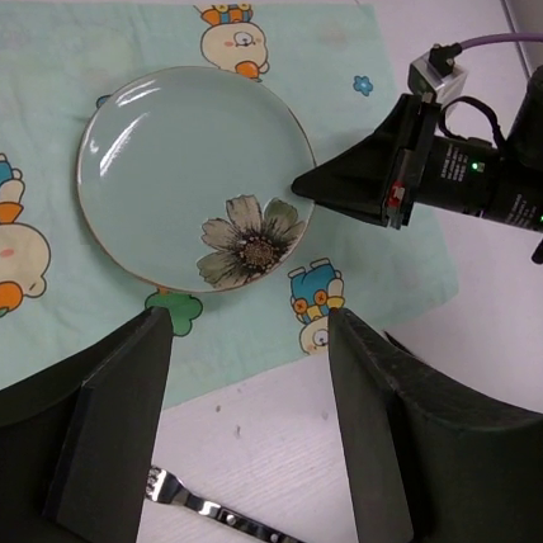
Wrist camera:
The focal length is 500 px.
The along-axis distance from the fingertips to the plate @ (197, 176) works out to 26.1 cm.
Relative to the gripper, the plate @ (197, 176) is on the left.
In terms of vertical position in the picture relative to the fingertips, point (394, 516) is further down.
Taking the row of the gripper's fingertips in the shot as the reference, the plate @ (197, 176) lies above it.
